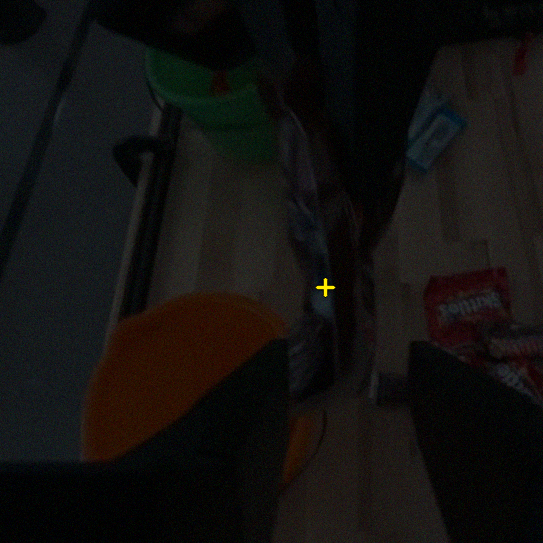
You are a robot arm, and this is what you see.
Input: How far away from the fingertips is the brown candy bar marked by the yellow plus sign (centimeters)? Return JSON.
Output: {"value_cm": 1.8}
